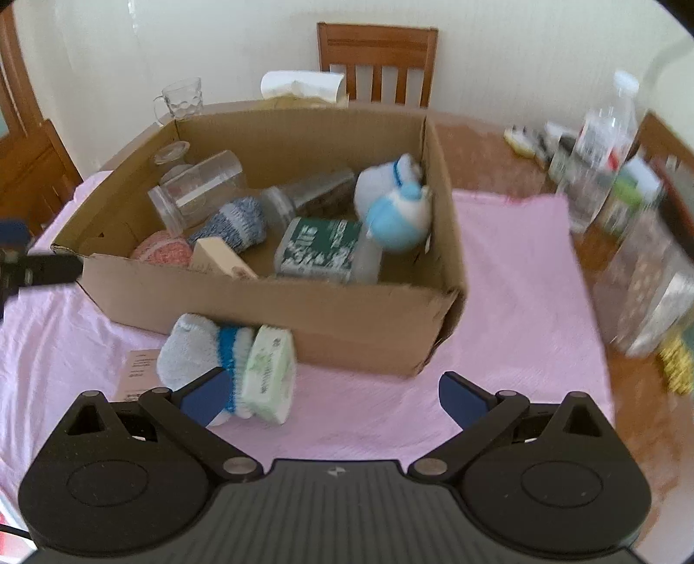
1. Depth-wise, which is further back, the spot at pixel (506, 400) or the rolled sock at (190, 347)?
the rolled sock at (190, 347)
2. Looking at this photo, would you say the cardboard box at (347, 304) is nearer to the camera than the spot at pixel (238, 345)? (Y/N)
Y
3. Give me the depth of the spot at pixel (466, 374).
approx. 225 mm
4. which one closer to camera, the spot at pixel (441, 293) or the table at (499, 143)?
the spot at pixel (441, 293)
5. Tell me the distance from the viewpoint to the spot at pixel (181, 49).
approx. 860 mm
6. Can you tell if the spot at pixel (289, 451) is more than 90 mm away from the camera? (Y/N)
Y
